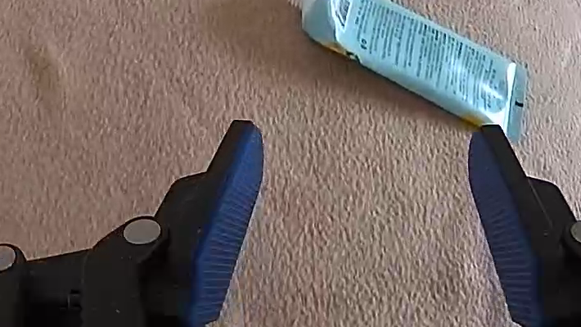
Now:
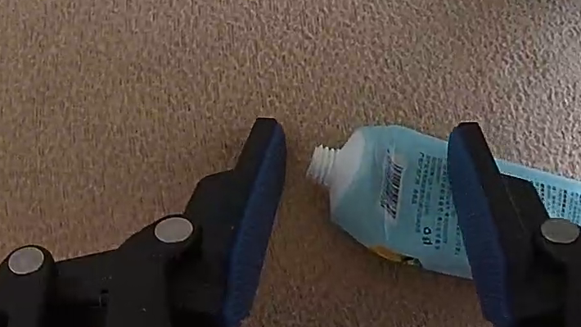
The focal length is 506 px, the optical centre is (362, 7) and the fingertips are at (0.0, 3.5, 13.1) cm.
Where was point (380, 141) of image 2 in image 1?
out of view
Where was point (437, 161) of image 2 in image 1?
[374, 3]
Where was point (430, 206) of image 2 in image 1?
[368, 27]
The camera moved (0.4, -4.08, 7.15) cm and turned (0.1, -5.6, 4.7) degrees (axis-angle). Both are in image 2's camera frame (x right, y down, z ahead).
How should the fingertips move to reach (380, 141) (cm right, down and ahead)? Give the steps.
Match in image 1: out of view, so can't triangulate
Estimated depth ~ 11.7 cm
Right of the camera = (x - centre x) * depth / focal length = (380 - 362) * 11.7 / 506 = 0.4 cm
Down from the camera = (y - centre y) * depth / focal length = (141 - 7) * 11.7 / 506 = 3.1 cm
Offset = (right, down, depth) - fingertips = (0.4, 3.1, 11.7) - (0.0, 3.5, 13.1) = (0.4, -0.4, -1.4) cm
Is that point where the fingertips would close? yes
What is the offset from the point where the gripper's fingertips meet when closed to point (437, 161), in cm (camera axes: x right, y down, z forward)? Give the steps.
Match in image 1: (374, 3)
Lens distortion: small
Without the rotation = (374, 3) rotated by (-0.1, 5.6, -4.7) degrees = (423, 1)
Shift in y = 1 - 161 = -160 px
Pixels from centre = 1 - 7 = -6 px
Depth = (focal length * move down - pixels from centre * move ahead) / shift = (506 * (-4.08) - (-6) * 7.15) / (-160) = (-2064.48 - (-42.9)) / (-160) = -2021.58 / (-160) = 12.6 cm
Right of the camera ~ 1.9 cm
Down from the camera ~ 4.0 cm
Offset = (right, down, depth) - fingertips = (1.9, 4.0, 12.6) - (0.0, 3.5, 13.1) = (1.9, 0.5, -0.5) cm
Is that point where the fingertips would close? yes
